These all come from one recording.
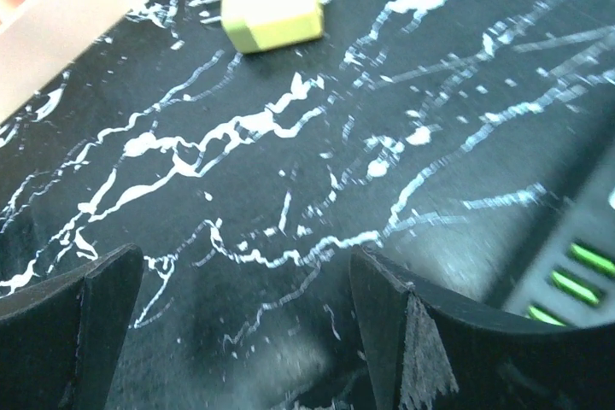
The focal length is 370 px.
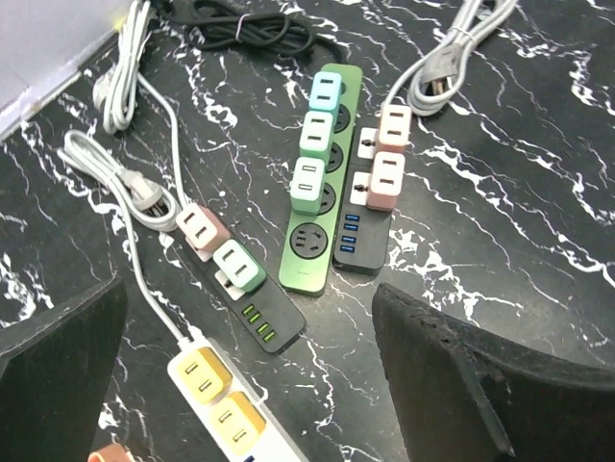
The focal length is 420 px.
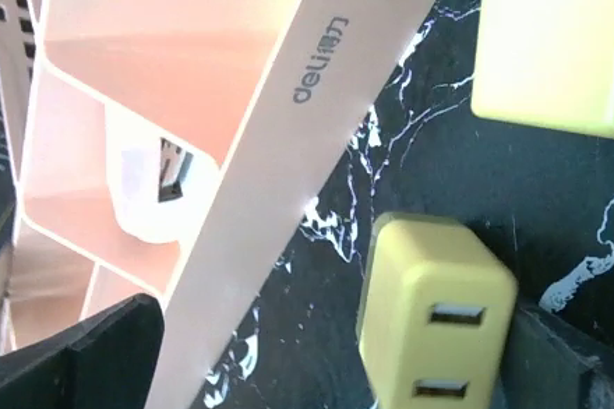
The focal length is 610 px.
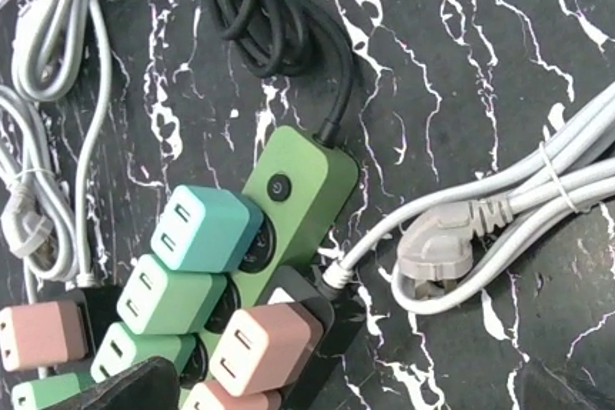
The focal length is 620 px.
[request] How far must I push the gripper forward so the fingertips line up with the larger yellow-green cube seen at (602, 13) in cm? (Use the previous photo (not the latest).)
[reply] About 1.5 centimetres along the axis.
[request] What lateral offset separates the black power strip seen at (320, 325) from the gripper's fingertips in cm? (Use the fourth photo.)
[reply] 2.0 centimetres to the left, approximately.
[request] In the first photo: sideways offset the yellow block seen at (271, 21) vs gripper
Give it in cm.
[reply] 1.3 centimetres to the right, approximately.
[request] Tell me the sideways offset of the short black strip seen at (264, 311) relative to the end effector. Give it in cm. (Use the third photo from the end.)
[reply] 1.3 centimetres to the right or so.
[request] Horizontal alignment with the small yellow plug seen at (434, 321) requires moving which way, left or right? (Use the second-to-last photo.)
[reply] Right, I think.
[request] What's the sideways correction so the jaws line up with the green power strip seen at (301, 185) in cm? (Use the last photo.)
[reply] Maybe 3.0 centimetres to the left.
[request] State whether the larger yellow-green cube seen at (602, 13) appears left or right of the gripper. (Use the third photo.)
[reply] From what I can see, right.
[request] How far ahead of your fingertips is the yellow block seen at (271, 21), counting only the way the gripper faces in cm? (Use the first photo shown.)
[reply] About 9.4 centimetres.
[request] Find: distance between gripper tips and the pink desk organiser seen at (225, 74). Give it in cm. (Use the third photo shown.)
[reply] The pink desk organiser seen at (225, 74) is 11.1 centimetres away.
